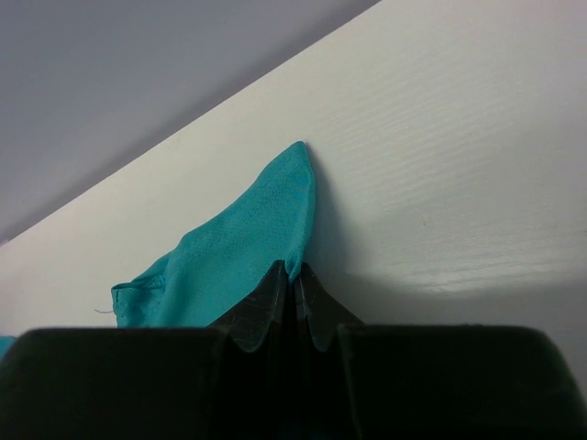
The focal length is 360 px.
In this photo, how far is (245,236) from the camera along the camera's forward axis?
16.5 centimetres

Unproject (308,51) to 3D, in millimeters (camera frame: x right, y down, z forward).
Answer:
(8, -82, 177)

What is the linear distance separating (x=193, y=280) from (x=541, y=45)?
0.17 m

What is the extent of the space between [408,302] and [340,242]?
1.42 inches

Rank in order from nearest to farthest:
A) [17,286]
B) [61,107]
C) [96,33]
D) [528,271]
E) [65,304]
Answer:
[528,271], [96,33], [61,107], [65,304], [17,286]

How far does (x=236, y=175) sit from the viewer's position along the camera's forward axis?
19.6 cm

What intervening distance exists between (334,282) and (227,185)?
8.7 cm

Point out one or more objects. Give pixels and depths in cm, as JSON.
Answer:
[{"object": "teal cloth", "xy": [244, 247], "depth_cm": 16.4}]

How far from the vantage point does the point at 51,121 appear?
0.806 ft

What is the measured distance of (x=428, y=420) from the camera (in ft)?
0.09

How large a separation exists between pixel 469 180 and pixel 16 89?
0.810 feet

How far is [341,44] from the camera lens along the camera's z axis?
16.4cm

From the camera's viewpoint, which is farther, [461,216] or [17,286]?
[17,286]

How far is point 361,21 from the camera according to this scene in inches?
6.26

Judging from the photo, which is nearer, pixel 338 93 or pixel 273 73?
pixel 338 93

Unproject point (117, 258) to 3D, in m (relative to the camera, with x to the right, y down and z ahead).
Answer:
(-0.130, 0.029, 0.269)

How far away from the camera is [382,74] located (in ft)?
0.48

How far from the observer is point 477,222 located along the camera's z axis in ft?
0.38
